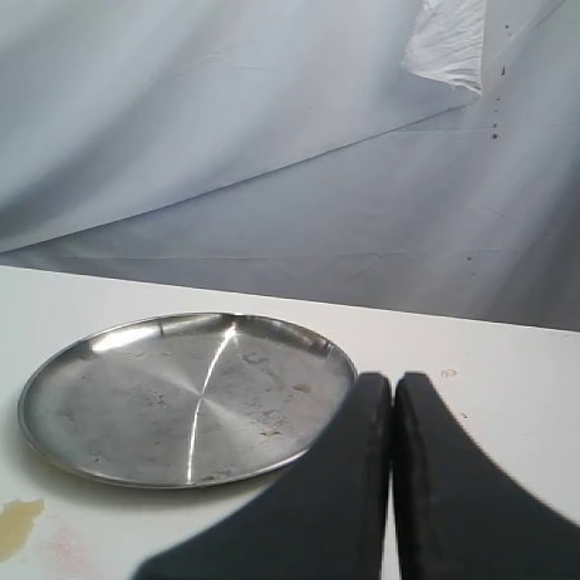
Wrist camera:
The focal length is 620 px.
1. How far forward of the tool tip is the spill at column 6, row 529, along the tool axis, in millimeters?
About 203 millimeters
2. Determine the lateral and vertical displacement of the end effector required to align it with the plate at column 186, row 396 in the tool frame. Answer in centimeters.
16.4 centimeters to the left / 20.3 centimeters down
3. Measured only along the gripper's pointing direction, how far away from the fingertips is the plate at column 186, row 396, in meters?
About 0.357 meters
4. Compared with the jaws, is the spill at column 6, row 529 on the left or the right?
Left
